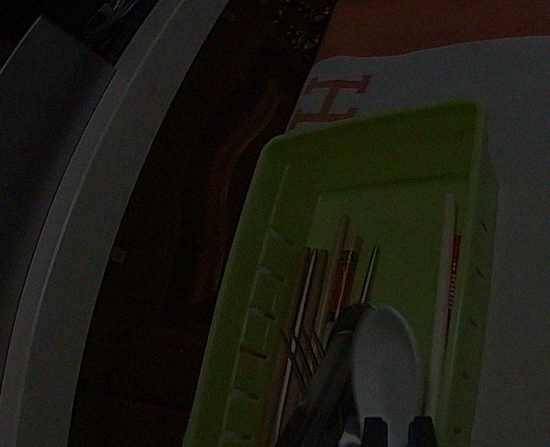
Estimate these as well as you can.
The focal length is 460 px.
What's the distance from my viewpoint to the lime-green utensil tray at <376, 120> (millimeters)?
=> Around 198 millimeters
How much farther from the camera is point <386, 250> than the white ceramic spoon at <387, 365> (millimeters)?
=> Around 85 millimeters
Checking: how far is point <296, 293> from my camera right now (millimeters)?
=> Around 233 millimeters
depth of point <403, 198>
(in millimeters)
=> Around 221 millimeters
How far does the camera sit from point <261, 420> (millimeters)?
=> Around 211 millimeters
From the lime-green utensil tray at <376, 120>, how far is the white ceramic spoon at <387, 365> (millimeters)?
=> Around 114 millimeters
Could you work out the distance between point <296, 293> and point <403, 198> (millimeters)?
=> Around 73 millimeters
